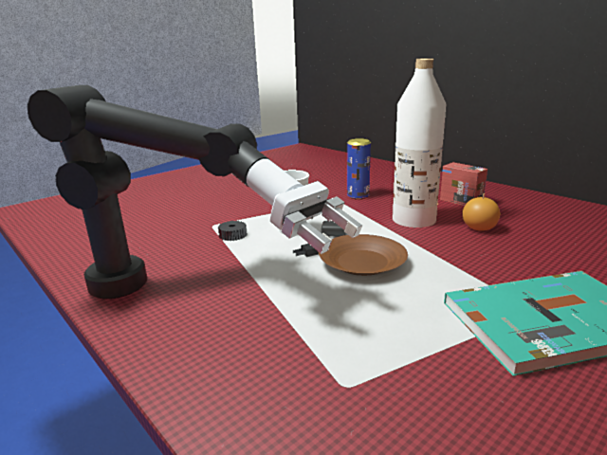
**Question:** I need to know if the book located at <556, 321> is closer than 900 mm to the camera. (yes/no)
**Answer:** Yes

**Question:** How far is it from the bottle located at <418, 149> over to point <484, 363>?
**Answer:** 434 mm

**Question:** Along the viewing direction, how far away is the plate located at <364, 254>?
**Answer:** 758 mm

**Question:** Tell me how far into the scene point <593, 349> sits, measured from the camera.
**Answer:** 493 mm

